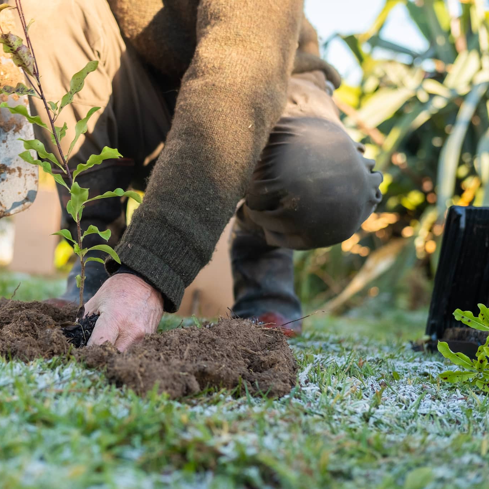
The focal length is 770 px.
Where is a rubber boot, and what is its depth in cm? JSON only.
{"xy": [263, 279], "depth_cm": 121.6}
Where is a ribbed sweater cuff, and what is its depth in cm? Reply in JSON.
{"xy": [158, 262], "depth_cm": 83.2}
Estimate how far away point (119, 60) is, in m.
1.105
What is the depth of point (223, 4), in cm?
93.1
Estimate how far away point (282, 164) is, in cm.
101.7
